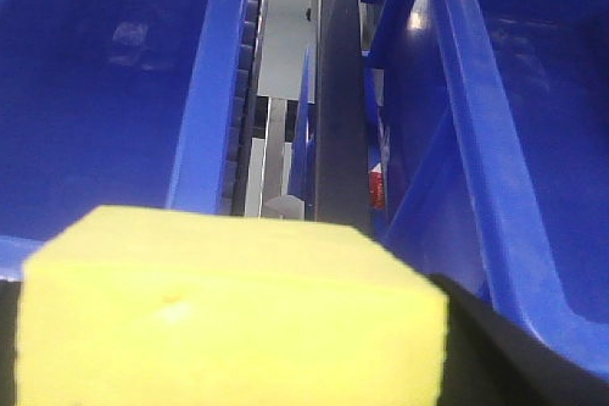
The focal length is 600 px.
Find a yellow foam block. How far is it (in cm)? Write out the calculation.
Position in the image: (185, 339)
Edge pixels: (17, 337), (443, 337)
Apparent span = 443 − 17 = 426 px
Physical span ≈ 5.4 cm
Distance = focal length × physical span / apparent span = 600 × 5.4 / 426 = 7.6 cm
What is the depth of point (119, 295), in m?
0.074
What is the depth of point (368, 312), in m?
0.076
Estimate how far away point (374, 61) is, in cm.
54.2
